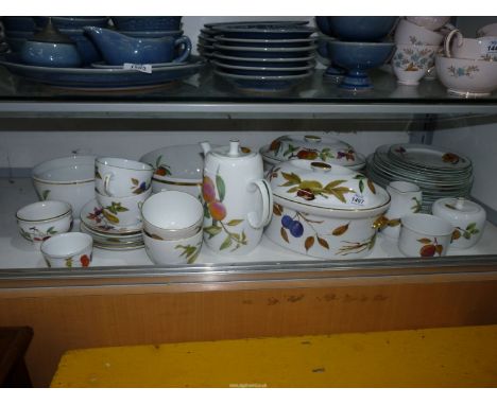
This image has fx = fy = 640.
How long is the white plate with floral rim @ (428, 157) physically? Reply in plain English. About 0.2 m.
Next: overall length of the blue plate @ (264, 51). Reply in plain English. 0.2 m, roughly.
Now find how far the tureen lid @ (325, 186) is from the blue plate @ (264, 51). Reply in plain English. Around 0.3 m.
What's the distance to the white plate with floral rim @ (428, 157) from the camera position? Reply in plain English. Roughly 1.6 m.
How far does the camera sit from the tureen lid @ (325, 186)? Reply in plain English. It's 1.3 m away.
